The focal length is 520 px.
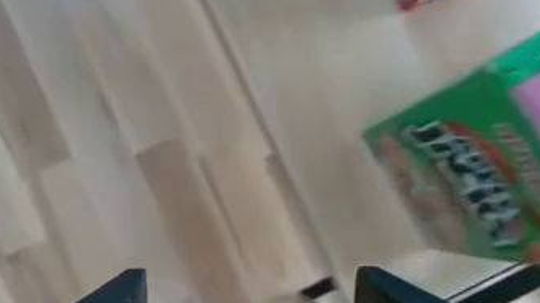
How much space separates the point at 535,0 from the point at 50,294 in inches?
14.62

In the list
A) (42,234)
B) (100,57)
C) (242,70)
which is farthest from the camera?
(100,57)

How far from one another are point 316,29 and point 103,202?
0.705 feet

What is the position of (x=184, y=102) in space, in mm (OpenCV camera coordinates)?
(-69, -39, 417)

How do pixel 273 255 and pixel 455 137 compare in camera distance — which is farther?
pixel 273 255

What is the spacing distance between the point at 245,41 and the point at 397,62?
0.081 m

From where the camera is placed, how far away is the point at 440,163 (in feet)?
0.734

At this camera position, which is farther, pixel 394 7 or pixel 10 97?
pixel 10 97

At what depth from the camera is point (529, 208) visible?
0.187m

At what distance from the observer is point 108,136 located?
1.322 feet

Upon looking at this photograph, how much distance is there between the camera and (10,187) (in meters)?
0.385

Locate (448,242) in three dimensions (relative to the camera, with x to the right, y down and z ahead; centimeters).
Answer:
(8.3, 4.3, 25.4)

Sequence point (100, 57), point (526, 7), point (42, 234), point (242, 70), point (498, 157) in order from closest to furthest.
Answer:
point (498, 157) → point (242, 70) → point (526, 7) → point (42, 234) → point (100, 57)

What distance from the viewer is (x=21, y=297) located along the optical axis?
0.375m

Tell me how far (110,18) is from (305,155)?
0.229 meters

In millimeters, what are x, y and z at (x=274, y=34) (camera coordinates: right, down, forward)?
(1, -61, 282)

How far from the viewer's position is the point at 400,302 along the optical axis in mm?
87

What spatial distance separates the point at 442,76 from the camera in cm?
29.3

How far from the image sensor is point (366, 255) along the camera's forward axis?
0.274 meters

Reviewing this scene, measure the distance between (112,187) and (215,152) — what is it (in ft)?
0.282

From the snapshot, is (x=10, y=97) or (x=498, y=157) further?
(x=10, y=97)

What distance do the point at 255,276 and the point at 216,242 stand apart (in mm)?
41

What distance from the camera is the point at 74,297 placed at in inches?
15.05
